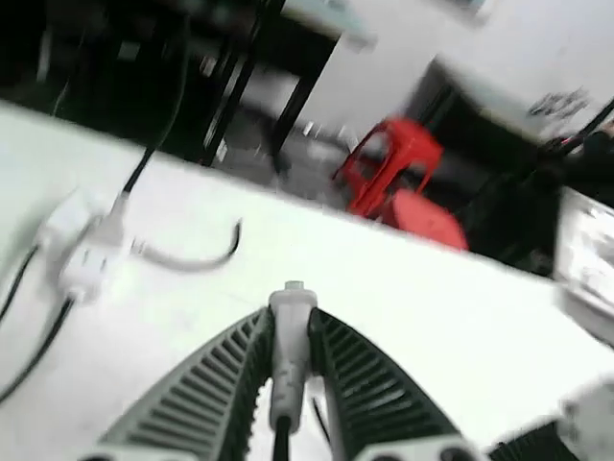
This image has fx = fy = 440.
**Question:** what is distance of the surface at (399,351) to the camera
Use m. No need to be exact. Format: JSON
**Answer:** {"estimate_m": 0.38}

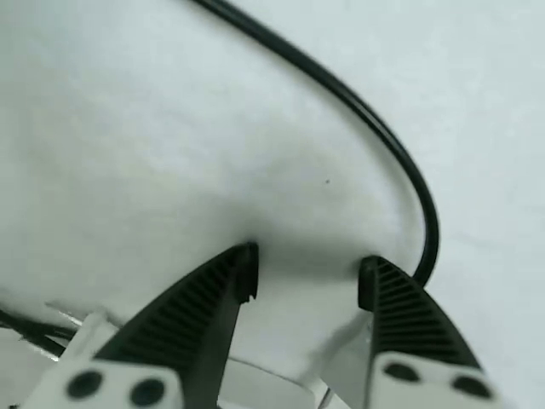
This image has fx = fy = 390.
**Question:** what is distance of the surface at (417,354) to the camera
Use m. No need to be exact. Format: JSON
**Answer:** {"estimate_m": 0.09}

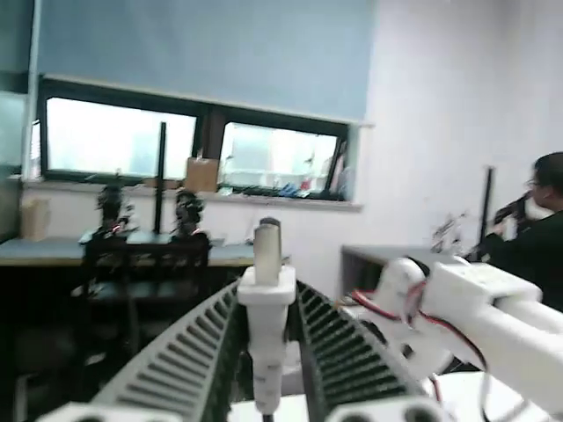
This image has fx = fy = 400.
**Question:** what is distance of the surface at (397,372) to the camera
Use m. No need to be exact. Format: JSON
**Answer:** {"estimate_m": 0.09}

